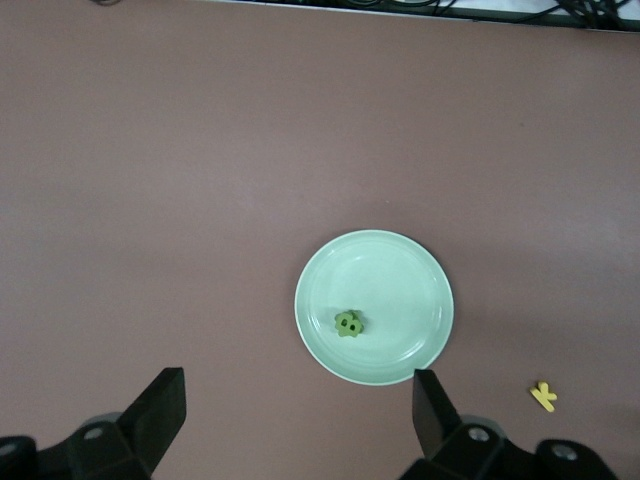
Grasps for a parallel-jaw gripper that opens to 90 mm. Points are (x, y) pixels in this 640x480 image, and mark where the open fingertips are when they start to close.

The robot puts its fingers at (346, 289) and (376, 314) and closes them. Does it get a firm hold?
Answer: No

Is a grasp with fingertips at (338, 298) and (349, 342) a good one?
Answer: Yes

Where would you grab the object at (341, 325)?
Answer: [[329, 312], [368, 326]]

